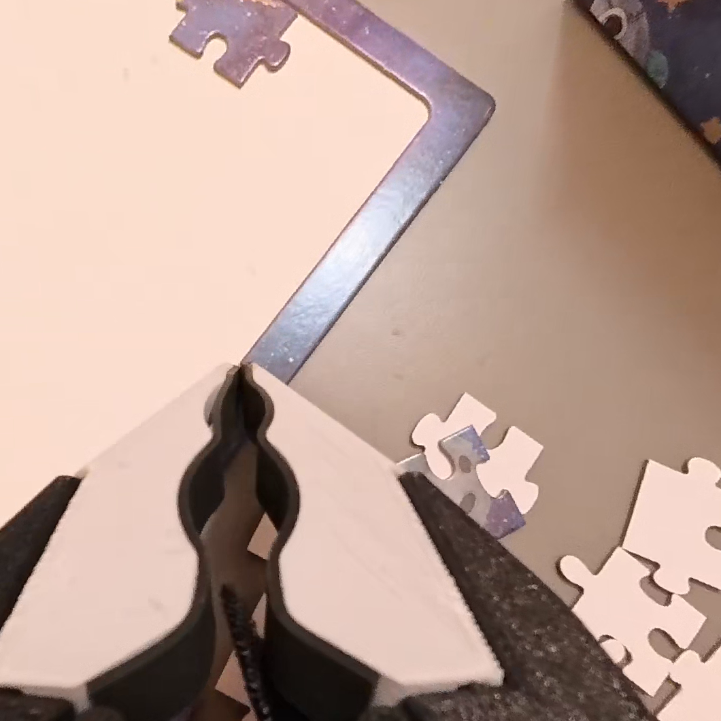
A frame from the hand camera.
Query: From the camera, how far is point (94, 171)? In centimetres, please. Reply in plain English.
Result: Seen from the camera, point (94, 171) lies at a depth of 15.6 cm.
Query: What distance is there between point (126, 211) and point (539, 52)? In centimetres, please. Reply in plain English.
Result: In the real scene, point (126, 211) and point (539, 52) are separated by 14.0 cm, point to point.
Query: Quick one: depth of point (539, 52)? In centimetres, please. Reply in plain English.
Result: Point (539, 52) sits 20.3 cm from the camera.
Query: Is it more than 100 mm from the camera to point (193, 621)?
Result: no
